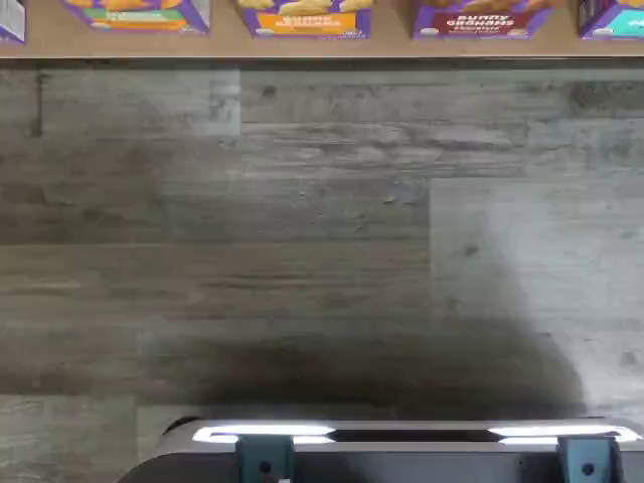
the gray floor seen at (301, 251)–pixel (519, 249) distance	284 mm.
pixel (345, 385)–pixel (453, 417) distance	146 mm.
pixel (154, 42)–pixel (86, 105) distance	146 mm.
